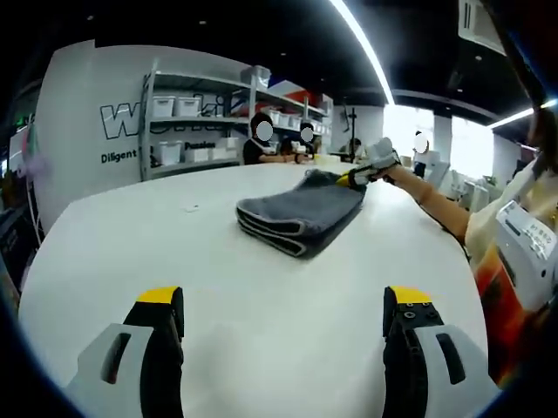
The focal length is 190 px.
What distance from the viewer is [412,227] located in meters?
0.353

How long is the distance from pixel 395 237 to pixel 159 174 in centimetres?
269.0

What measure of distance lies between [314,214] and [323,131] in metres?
4.857

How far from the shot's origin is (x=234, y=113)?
289.2 cm

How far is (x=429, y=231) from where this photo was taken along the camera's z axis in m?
0.336

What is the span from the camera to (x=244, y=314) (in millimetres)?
156

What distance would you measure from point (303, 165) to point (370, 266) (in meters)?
1.253

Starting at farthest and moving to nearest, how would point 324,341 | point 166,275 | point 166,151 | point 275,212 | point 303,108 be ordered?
point 303,108 > point 166,151 > point 275,212 > point 166,275 > point 324,341

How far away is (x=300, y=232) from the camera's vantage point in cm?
24.3

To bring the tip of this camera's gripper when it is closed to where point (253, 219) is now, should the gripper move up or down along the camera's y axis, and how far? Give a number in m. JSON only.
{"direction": "up", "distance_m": 0.035}

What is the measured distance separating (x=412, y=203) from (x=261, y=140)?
150.2 cm

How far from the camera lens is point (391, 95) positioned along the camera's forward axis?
142.04 inches

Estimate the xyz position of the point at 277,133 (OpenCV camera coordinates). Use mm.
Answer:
(-95, -1652, 3827)

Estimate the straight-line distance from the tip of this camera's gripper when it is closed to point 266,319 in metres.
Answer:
0.062

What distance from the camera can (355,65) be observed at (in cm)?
300.6

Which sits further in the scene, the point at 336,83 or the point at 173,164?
the point at 336,83

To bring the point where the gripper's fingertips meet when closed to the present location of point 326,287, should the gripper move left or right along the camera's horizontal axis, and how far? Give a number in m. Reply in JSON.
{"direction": "right", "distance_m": 0.054}

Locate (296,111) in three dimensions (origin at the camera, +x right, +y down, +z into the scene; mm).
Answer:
(366, -2419, 4110)

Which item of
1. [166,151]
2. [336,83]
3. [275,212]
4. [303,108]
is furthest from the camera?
[336,83]

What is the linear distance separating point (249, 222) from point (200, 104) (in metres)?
2.892

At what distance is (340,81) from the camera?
399.2 centimetres

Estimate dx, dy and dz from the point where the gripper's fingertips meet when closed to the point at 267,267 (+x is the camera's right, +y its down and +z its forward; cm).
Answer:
(-1.7, 2.5, 10.6)

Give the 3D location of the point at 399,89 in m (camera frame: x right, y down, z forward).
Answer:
(3.412, -3.474, 3.702)

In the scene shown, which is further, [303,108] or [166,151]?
[303,108]

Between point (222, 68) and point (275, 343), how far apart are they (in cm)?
354.7

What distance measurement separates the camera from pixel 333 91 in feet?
15.171

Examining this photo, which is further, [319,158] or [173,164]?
[173,164]
